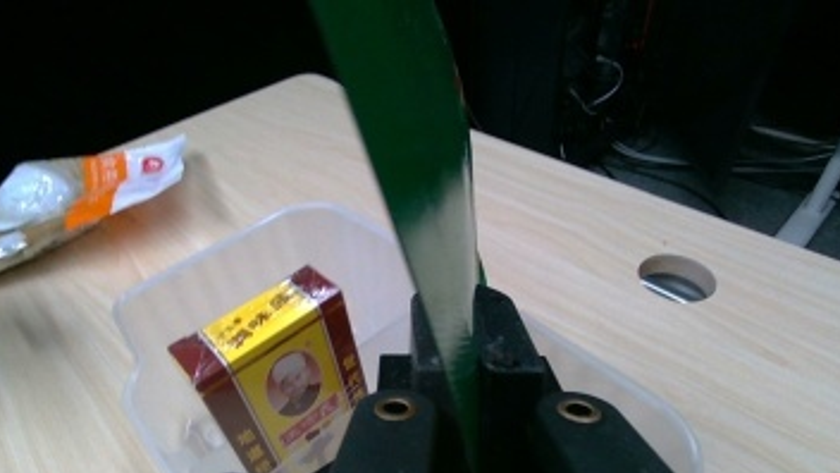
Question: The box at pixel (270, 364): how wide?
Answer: 5.6 cm.

